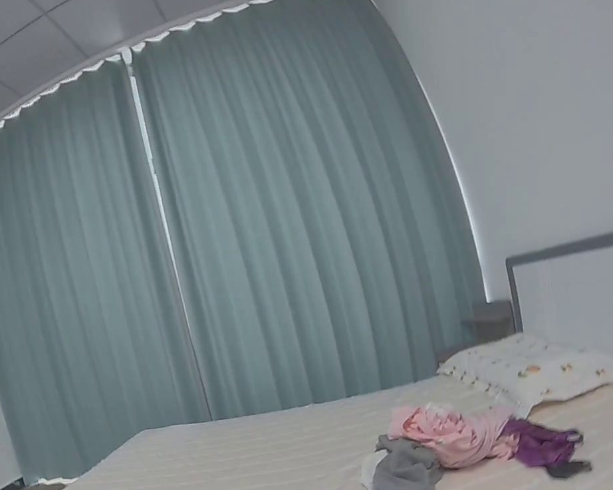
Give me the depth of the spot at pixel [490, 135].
64.2 in from the camera.
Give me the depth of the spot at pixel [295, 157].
79.2 in from the camera.
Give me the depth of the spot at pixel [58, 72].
81.0 in from the camera.
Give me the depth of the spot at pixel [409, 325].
74.0 in from the camera.
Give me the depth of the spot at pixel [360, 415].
47.3 in from the camera.
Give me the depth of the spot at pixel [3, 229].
75.8 in from the camera.
